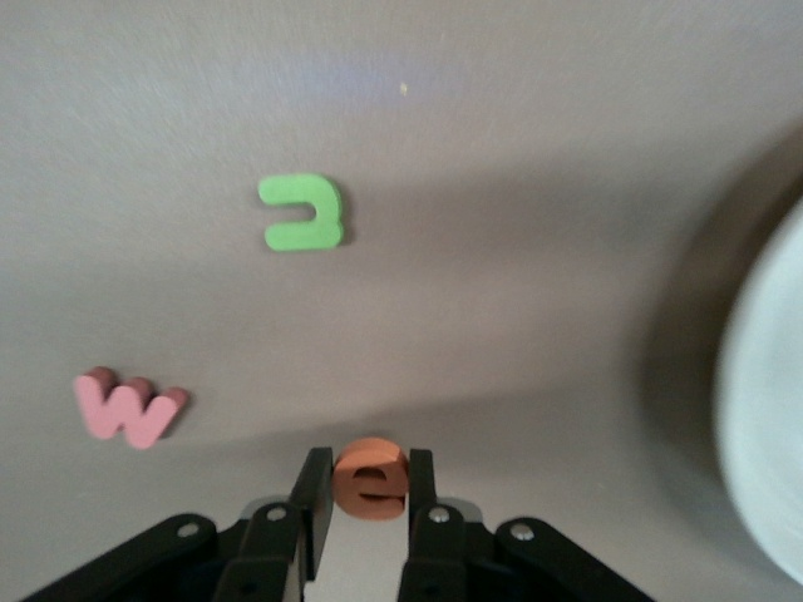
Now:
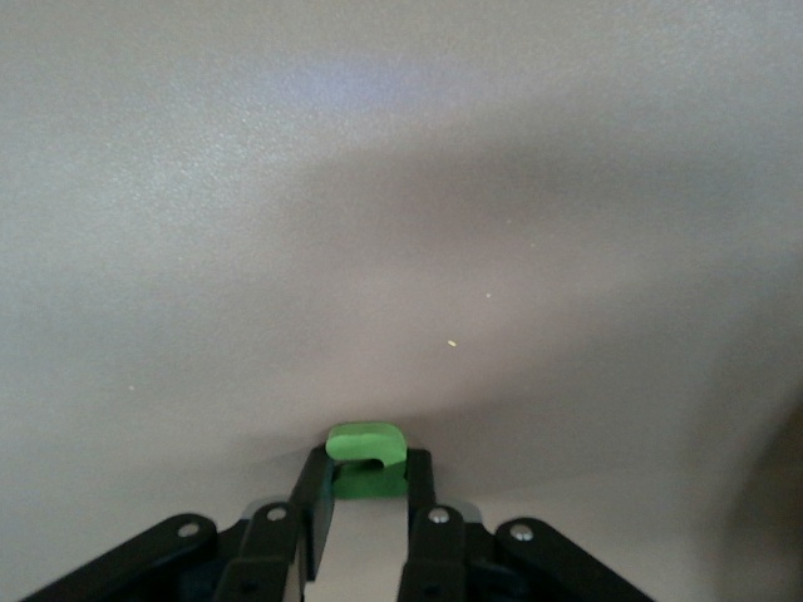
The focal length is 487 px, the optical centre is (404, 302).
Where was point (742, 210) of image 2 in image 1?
out of view
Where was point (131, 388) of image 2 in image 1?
[74, 114]
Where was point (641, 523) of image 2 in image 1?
[574, 307]
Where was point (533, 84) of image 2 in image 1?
out of view
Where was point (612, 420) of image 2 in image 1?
[554, 190]
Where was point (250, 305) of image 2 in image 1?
[204, 29]
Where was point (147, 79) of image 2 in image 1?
out of view
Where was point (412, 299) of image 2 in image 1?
[367, 36]
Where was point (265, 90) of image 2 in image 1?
out of view
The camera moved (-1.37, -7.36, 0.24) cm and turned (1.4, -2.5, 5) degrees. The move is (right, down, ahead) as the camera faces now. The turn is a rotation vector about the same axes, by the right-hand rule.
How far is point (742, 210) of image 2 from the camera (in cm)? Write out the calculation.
In image 1: out of view, so can't triangulate
Depth by eye ≈ 13.4 cm
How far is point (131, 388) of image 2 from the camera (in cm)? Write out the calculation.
In image 1: (74, 114)
Lens distortion: small
Without the rotation = (74, 114) rotated by (-1.4, 2.5, -5) degrees = (93, 160)
Disparity in y = 160 - 388 = -228 px
Pixels from centre = 160 - 302 = -142 px
Depth = (focal length × move down - pixels from centre × move ahead) / disparity = (487 × (-7.36) - (-142) × 0.24) / (-228) = (-3584.32 - (-34.08)) / (-228) = -3550.24 / (-228) = 15.6 cm
